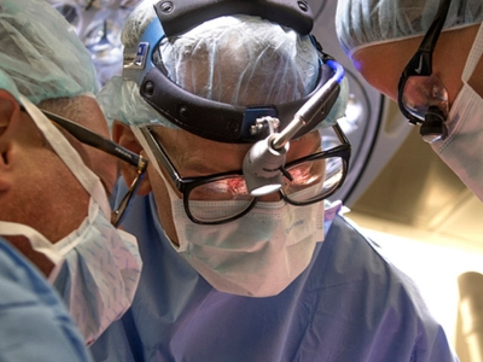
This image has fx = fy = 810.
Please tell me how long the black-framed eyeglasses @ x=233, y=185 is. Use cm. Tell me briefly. It measures roughly 14.6 cm.
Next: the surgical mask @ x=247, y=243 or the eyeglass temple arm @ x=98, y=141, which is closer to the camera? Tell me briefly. It looks like the eyeglass temple arm is nearer.
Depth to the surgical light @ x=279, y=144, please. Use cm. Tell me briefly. Its depth is about 61.0 cm.
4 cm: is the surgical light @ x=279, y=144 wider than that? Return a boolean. false
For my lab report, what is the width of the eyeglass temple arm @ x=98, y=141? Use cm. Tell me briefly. About 0.9 cm, judging by the image.
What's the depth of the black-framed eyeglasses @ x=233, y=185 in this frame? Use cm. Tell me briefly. Maybe 68.9 cm.
